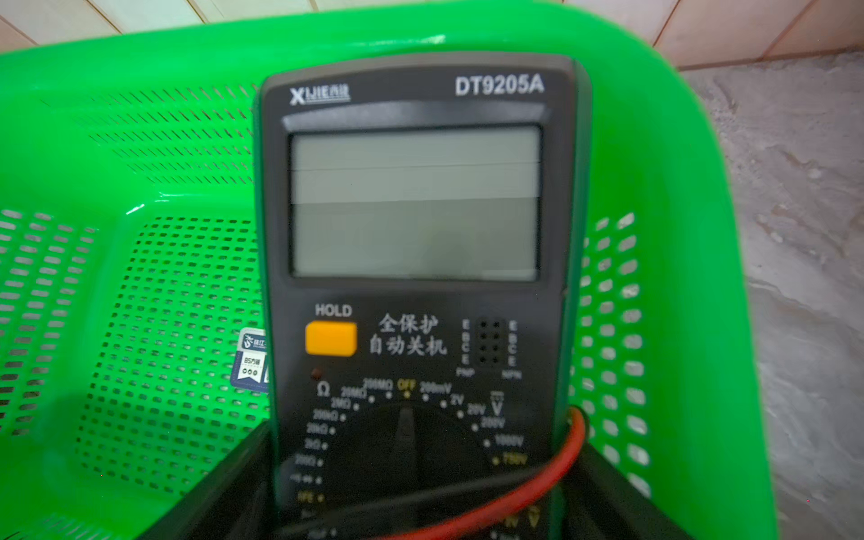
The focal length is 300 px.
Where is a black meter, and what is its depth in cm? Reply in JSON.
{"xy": [424, 156], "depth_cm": 7.5}
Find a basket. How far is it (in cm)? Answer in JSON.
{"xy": [130, 287], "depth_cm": 22.0}
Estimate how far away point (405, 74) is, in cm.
7.3
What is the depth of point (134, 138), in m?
0.18
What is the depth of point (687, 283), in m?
0.08
